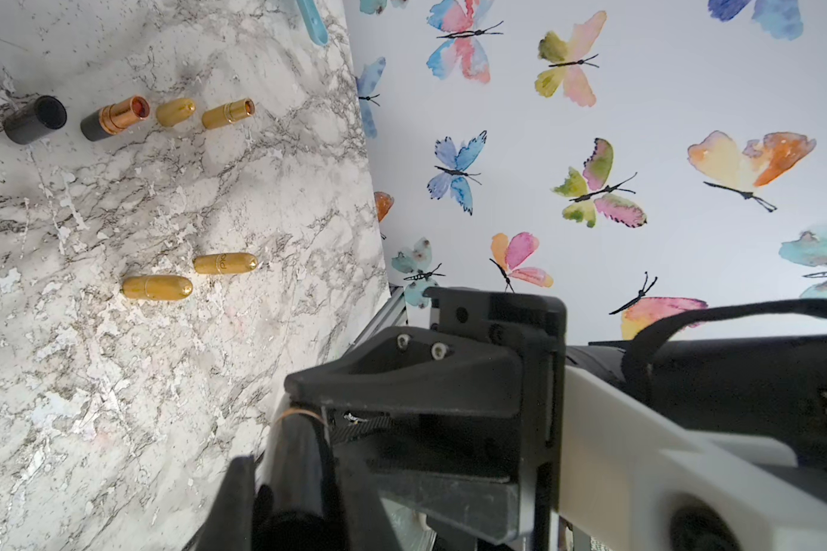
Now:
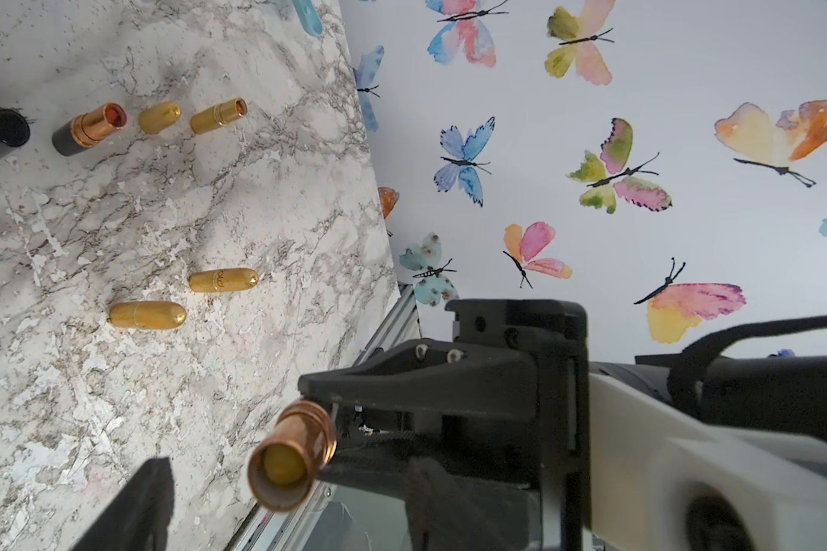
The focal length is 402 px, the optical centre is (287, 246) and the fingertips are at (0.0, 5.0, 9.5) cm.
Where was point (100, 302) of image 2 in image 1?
[115, 274]
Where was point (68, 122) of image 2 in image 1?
[97, 111]
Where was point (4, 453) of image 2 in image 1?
[27, 398]
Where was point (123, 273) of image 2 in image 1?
[136, 250]
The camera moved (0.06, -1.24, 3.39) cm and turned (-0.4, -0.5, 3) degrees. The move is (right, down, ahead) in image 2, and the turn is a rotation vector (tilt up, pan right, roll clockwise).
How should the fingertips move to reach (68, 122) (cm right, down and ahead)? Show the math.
In image 1: (97, 111)
Lens distortion: small
Without the rotation = (97, 111) rotated by (0.4, 0.5, -3) degrees = (94, 118)
Shift in x = 94 - 68 = 26 px
Pixels from centre = 94 - 287 = -193 px
Depth = (focal length * move right - pixels from centre * move ahead) / shift = (402 * 0.06 - (-193) * 3.39) / 26 = (24.12 - (-654.27)) / 26 = 678.39 / 26 = 26.1 cm
Right of the camera: about -14.2 cm
Down from the camera: about -7.6 cm
Offset = (right, down, depth) - fingertips = (-14.2, -7.6, 26.1) - (0.0, 5.0, 9.5) = (-14.2, -12.6, 16.6) cm
Would the fingertips close on that exact spot? no
